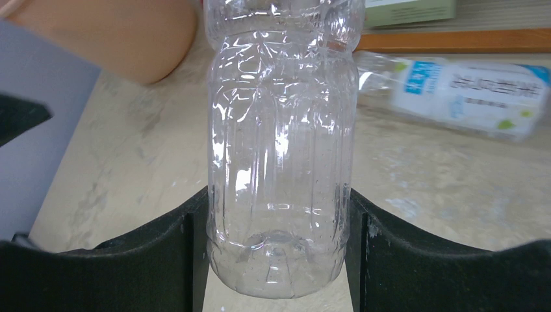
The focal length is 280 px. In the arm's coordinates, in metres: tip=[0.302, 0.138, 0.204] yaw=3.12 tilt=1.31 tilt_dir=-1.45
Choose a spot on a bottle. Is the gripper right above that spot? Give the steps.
Bottle: pixel (279, 149)
Spot straight below the gripper: (277, 189)
Offset right in the picture ≈ 0.024 m
Offset up in the picture ≈ 0.002 m
Picture right, in the arm's axes = (cos(yaw), sin(yaw)) = (cos(3.12), sin(3.12)) = (-1.000, 0.022)
Picture up, in the arm's axes = (-sin(yaw), cos(yaw)) = (-0.022, -1.000)
Move = offset right × picture right + offset up × picture up = 0.024 × (-1.000, 0.022) + 0.002 × (-0.022, -1.000) = (-0.024, -0.001) m
Goal = tip + move = (0.302, 0.138) + (-0.024, -0.001) = (0.278, 0.137) m
Distance to move = √((-0.024)² + (-0.001)²) = 0.024 m
Lined up (within 0.02 m)? 0.024 ≥ 0.02, so no
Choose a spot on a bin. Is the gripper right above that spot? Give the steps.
Bin: pixel (110, 32)
Spot straight below the gripper: (277, 189)
Offset right in the picture ≈ -0.325 m
Offset up in the picture ≈ 0.309 m
Picture right, in the arm's axes = (cos(yaw), sin(yaw)) = (cos(3.12), sin(3.12)) = (-1.000, 0.022)
Picture up, in the arm's axes = (-sin(yaw), cos(yaw)) = (-0.022, -1.000)
Move = offset right × picture right + offset up × picture up = -0.325 × (-1.000, 0.022) + 0.309 × (-0.022, -1.000) = (0.318, -0.316) m
Goal = tip + move = (0.302, 0.138) + (0.318, -0.316) = (0.620, -0.178) m
Distance to move = √(0.318² + (-0.316)²) = 0.448 m
Lined up (within 0.02 m)? 0.448 ≥ 0.02, so no
